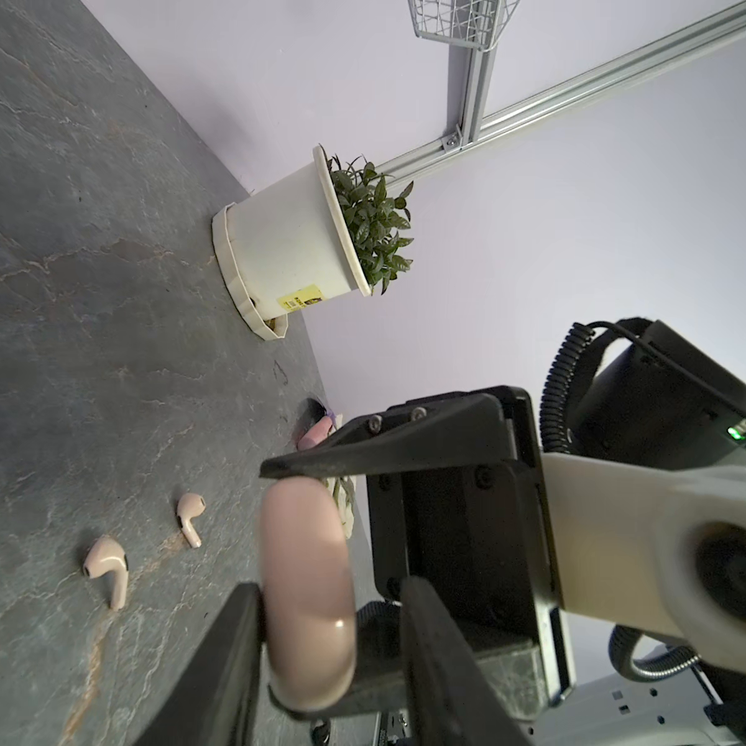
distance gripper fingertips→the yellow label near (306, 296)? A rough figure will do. 41 cm
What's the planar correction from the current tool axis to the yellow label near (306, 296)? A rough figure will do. left: 2 cm, down: 6 cm
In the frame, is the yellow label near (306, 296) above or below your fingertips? above
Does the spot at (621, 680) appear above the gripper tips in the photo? no
